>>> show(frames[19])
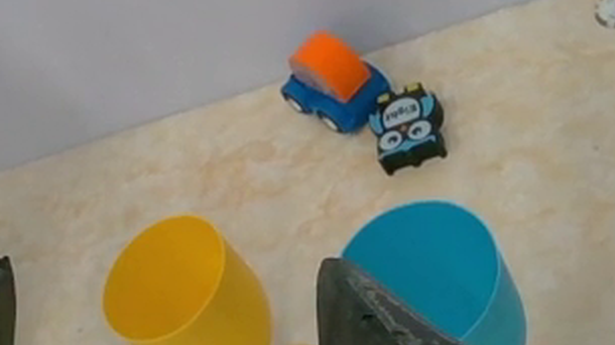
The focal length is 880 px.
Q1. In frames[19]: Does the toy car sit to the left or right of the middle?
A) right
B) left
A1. A) right

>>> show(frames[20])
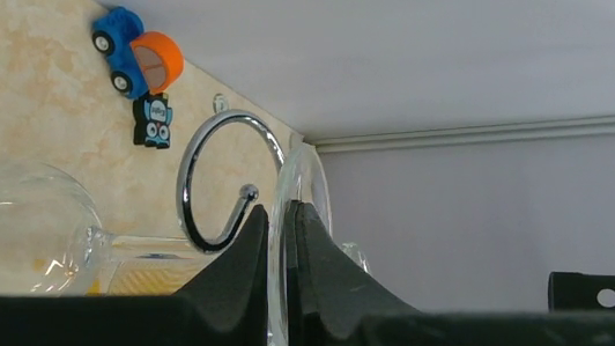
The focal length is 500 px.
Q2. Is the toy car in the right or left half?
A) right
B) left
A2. B) left

